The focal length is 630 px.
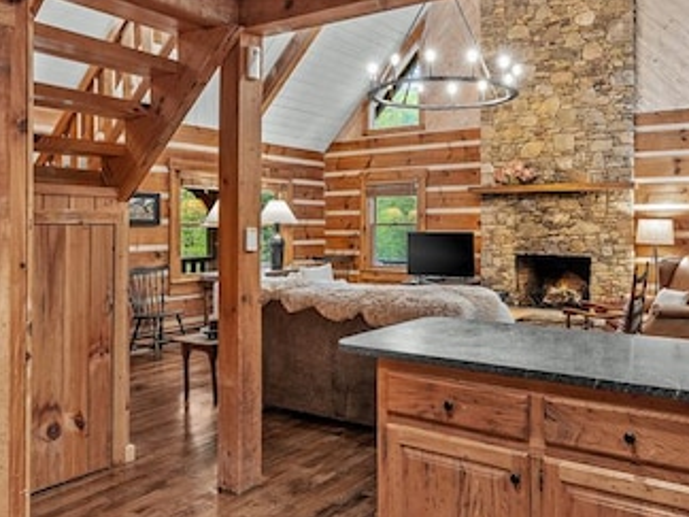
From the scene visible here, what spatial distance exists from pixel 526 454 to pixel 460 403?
26 centimetres

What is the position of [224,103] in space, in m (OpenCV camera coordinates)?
(-0.63, -0.85, 3.47)

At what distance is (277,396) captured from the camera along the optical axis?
495 cm

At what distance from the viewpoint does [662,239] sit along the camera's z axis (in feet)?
21.9

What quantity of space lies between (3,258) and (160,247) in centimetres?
516

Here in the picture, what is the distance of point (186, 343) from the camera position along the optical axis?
15.0ft

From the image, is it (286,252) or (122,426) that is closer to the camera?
(122,426)

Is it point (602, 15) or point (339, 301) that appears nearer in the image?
point (339, 301)

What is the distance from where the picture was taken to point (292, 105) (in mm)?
8824

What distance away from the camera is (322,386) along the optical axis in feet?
15.3

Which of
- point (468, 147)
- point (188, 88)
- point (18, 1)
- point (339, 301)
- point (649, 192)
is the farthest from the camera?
point (468, 147)

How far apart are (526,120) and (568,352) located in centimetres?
637

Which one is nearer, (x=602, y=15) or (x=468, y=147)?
(x=602, y=15)

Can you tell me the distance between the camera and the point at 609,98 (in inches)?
284

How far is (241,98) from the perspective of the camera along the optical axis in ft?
11.1

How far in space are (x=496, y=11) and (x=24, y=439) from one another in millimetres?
7570

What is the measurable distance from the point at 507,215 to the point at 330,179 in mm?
3062

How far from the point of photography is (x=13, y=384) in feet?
8.59

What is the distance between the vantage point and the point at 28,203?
263cm

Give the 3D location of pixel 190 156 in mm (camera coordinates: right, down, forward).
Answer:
(-1795, -1239, 7792)

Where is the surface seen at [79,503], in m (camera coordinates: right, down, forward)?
(-1.32, 1.24, 3.54)

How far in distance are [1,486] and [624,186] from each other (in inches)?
262

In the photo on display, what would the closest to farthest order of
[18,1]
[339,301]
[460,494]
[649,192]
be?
1. [460,494]
2. [18,1]
3. [339,301]
4. [649,192]
